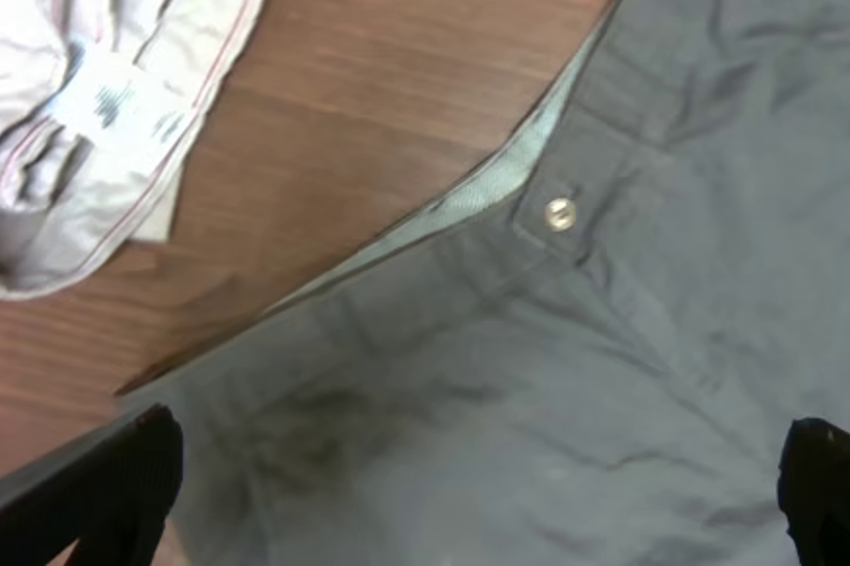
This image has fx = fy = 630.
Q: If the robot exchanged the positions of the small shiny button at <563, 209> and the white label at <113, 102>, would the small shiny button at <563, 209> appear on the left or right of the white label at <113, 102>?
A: left
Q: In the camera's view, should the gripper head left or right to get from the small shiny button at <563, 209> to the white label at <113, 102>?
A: left
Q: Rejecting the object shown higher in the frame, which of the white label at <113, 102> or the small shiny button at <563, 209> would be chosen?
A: the small shiny button
